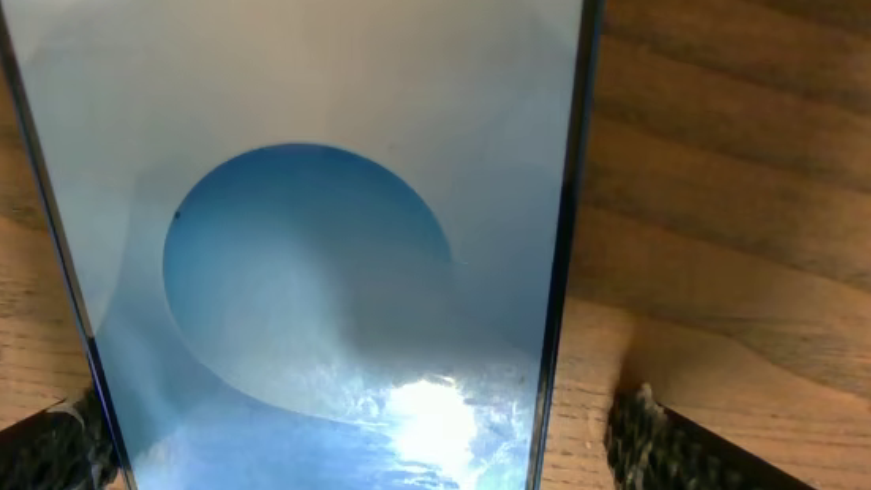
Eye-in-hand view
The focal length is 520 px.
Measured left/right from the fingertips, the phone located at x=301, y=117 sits 0.8 centimeters to the left.
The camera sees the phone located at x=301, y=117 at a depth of 6.8 centimeters.
